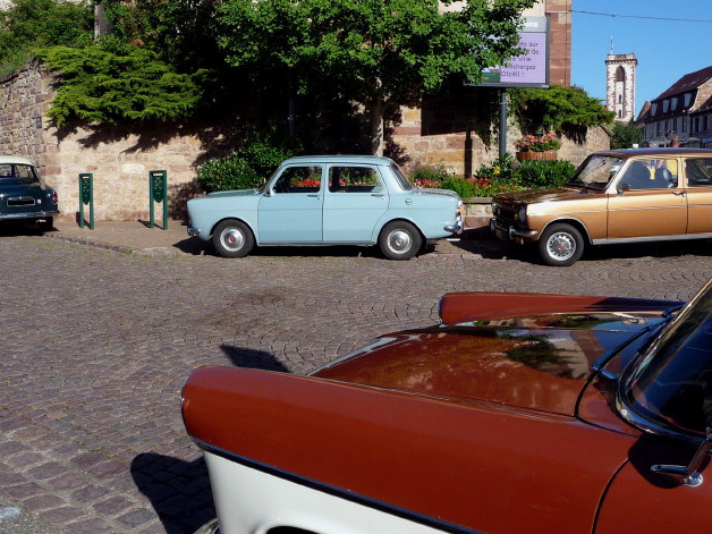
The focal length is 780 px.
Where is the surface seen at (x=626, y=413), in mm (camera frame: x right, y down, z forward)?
(693, 375, 1988)

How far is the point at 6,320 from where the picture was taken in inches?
308

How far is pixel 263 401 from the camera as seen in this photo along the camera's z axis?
2.35m

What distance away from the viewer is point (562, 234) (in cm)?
1109

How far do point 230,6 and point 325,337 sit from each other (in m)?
8.65

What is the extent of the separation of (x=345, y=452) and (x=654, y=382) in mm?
846

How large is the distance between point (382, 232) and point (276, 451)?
31.7ft

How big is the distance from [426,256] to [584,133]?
1183cm

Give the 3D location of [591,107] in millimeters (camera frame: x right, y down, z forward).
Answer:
(6518, -4427, 21288)

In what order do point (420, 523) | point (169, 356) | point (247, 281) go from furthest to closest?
point (247, 281) > point (169, 356) > point (420, 523)

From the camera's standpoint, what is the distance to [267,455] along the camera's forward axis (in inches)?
90.4

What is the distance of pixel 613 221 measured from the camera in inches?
436

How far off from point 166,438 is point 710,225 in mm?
9228

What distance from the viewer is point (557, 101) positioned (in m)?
20.1

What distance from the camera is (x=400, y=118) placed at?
18.7 meters

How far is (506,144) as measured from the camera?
19.2 metres

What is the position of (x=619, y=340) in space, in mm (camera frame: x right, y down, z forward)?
(907, 254, 2664)

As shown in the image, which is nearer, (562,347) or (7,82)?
(562,347)

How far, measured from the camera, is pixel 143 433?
4680 mm

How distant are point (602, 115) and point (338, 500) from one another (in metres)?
20.9

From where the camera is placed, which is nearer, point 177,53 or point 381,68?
point 381,68

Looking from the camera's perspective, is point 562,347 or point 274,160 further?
point 274,160

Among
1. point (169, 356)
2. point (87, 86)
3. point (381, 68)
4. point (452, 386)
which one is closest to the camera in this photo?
point (452, 386)
